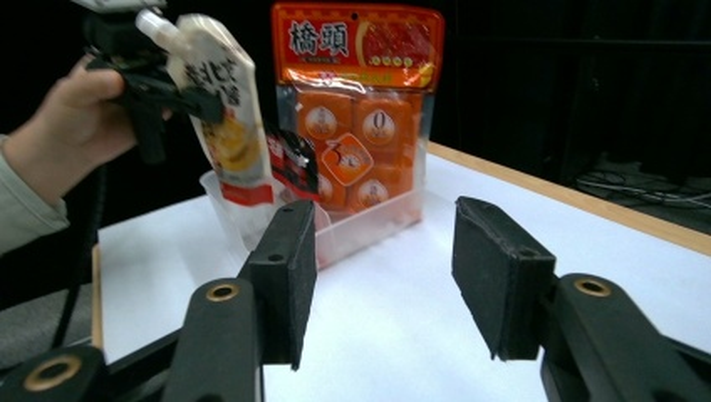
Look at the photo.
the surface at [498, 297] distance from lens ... 7.6 centimetres
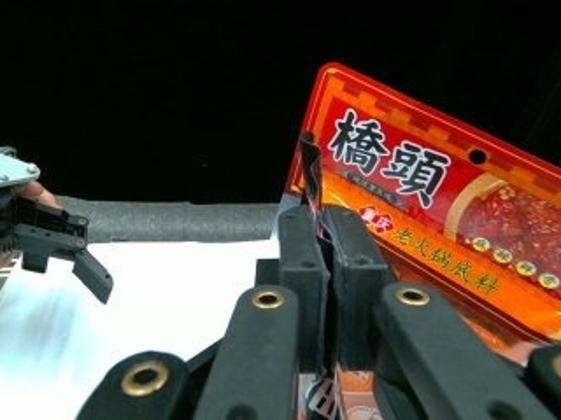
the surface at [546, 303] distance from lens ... 18.7 centimetres
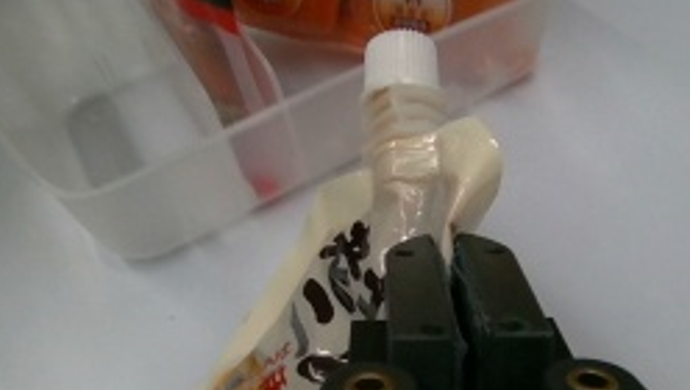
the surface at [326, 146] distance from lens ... 24.7 centimetres
